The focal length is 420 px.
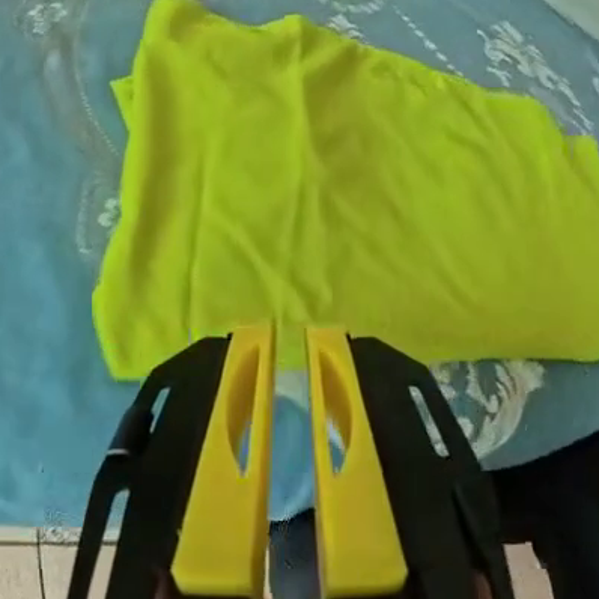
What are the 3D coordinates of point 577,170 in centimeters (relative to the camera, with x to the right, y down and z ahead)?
(39.4, -19.1, 51.8)

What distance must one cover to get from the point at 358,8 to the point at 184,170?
1.276 feet

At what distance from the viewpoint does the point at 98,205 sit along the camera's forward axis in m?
0.28

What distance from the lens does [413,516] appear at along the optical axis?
68 millimetres

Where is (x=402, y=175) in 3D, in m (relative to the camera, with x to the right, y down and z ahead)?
(0.096, -0.117, 0.384)

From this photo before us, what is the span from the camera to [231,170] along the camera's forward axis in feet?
1.05

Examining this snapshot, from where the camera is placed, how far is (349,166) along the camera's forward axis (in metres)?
0.36

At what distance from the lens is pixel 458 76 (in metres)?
0.52

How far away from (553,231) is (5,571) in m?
1.04

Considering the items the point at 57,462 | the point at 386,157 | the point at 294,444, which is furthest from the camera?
the point at 386,157

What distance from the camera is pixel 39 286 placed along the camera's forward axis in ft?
0.79

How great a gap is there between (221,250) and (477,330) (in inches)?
8.83

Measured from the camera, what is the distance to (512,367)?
35.0 centimetres

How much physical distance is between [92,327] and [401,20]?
564 millimetres

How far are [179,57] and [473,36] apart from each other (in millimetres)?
509

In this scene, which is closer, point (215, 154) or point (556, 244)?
point (215, 154)

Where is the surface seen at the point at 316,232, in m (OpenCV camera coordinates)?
(0.013, -0.052, 0.326)

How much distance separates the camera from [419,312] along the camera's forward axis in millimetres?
333

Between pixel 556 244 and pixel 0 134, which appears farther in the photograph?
pixel 556 244

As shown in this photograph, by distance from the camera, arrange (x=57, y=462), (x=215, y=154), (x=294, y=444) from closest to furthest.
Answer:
(x=57, y=462), (x=294, y=444), (x=215, y=154)

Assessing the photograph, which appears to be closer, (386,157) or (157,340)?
(157,340)

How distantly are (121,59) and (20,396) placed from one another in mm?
296

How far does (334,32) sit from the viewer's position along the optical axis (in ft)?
1.49
